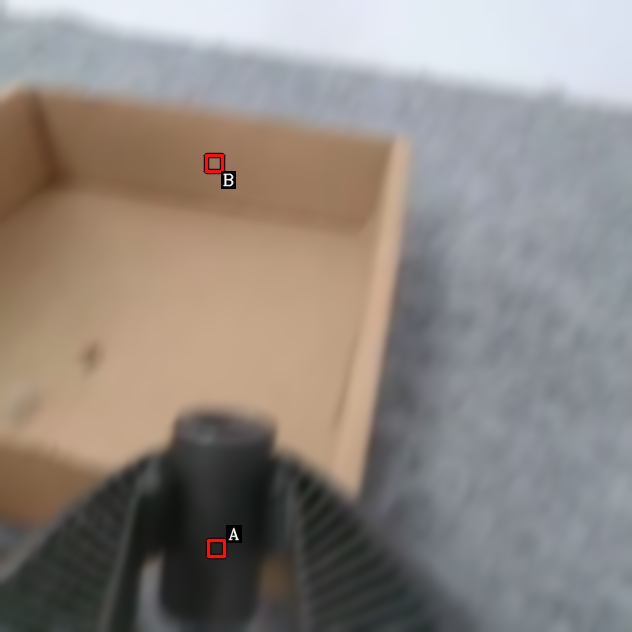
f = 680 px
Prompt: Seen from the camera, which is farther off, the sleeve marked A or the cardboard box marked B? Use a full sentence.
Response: Between the sleeve marked A and the cardboard box marked B, the more distant from the lens is the cardboard box.

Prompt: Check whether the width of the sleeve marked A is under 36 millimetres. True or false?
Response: True

